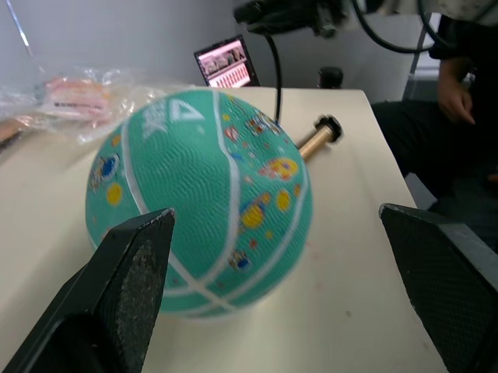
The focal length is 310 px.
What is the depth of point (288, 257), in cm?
18.4
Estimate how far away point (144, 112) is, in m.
0.19
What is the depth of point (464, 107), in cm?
86.3
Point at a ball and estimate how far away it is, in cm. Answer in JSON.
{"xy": [198, 202], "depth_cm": 15.6}
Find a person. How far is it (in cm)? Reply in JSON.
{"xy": [459, 86], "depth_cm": 87.5}
